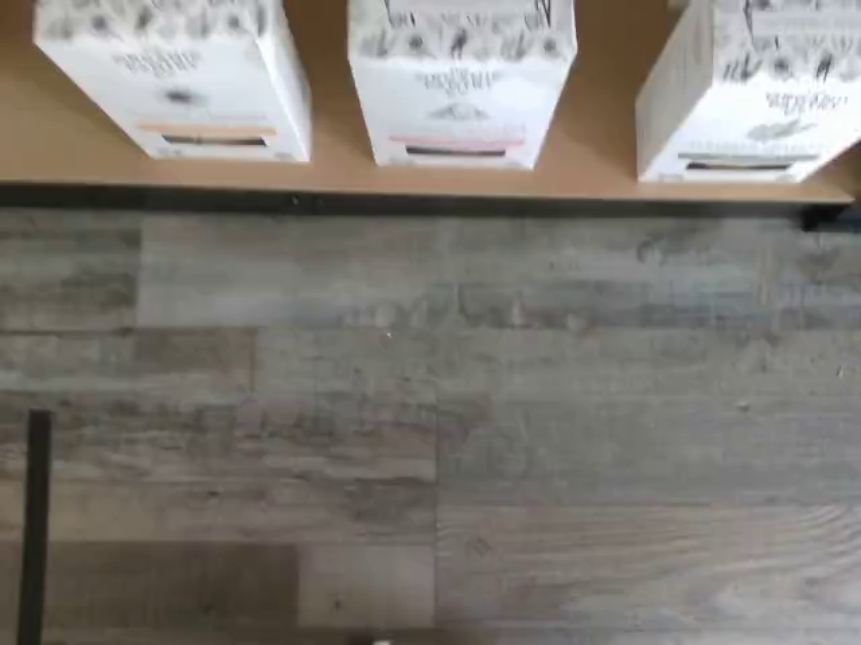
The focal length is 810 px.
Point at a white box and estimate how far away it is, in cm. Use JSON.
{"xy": [198, 77], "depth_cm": 47.5}
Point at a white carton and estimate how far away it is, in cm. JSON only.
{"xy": [751, 93], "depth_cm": 44.4}
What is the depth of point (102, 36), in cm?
43.3
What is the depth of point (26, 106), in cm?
61.3
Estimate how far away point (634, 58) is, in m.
0.62
